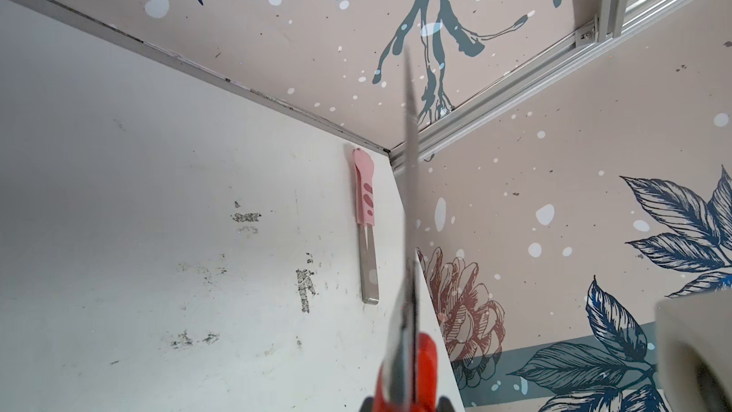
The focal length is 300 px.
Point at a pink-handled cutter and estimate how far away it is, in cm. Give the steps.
Pixel: (362, 161)
Edges: (362, 149), (371, 303)
Span in pixels = √((371 − 362)² + (303 − 149)²) = 154 px
True span ≈ 23.4 cm
Distance from the camera = focal length × true span / span in pixels = 300 × 23.4 / 154 = 45.6 cm
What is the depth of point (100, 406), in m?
0.182
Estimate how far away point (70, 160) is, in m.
0.208
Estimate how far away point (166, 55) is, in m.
0.308
